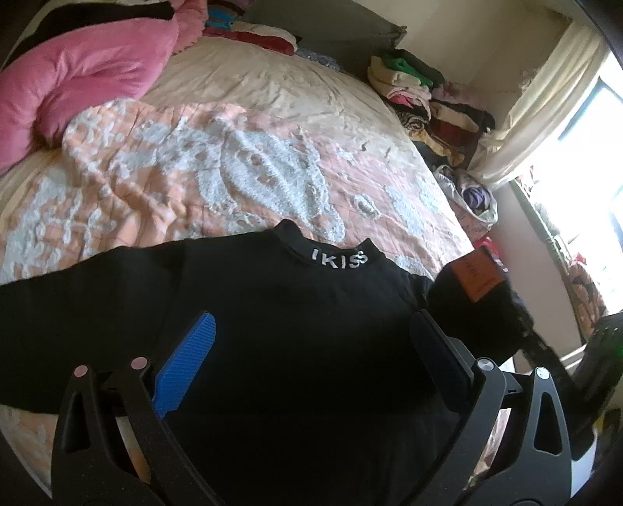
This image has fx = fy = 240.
Measured from the camera, the spot at pixel (447,112) is 51 inches away.
The Euclidean distance from the spot at pixel (200,59) to the spot at pixel (146,281) measures 34 inches.
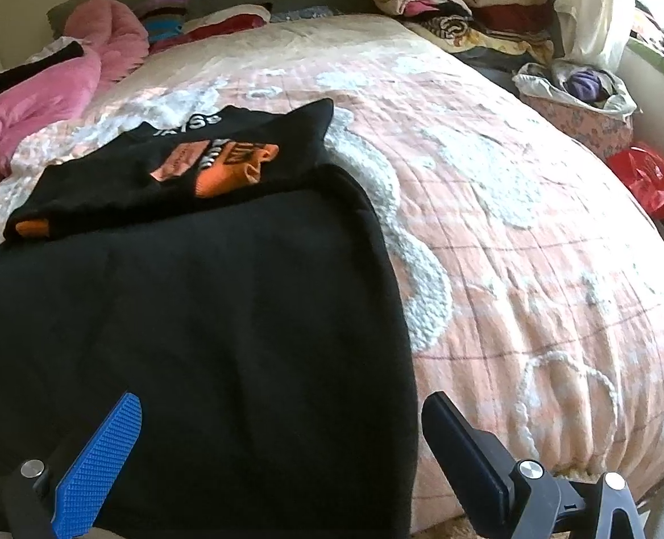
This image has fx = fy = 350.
Measured from the camera, the spot at pixel (487,474) is 3 inches away.
The Euclidean distance from the spot at pixel (320,288) to the spot at pixel (163,125) measures 17 inches.
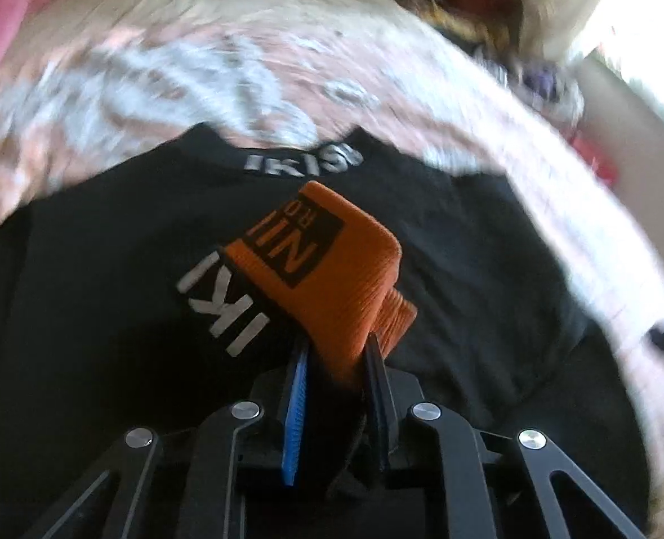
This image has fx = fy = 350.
Measured from the camera, the spot at pixel (511,193) is 11 inches away.
The Euclidean distance from the spot at pixel (511,193) to the spot at pixel (480,216) measures 2 inches.
